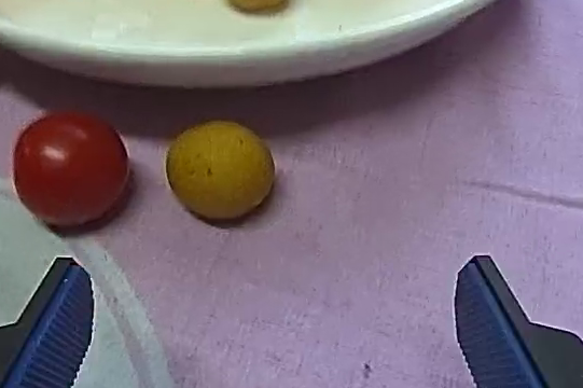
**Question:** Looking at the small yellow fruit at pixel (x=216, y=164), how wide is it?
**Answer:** Maybe 28 millimeters.

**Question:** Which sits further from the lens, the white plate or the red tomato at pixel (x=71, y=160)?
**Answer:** The white plate lies farther out.

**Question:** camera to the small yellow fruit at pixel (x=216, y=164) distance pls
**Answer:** About 164 millimeters from the camera.

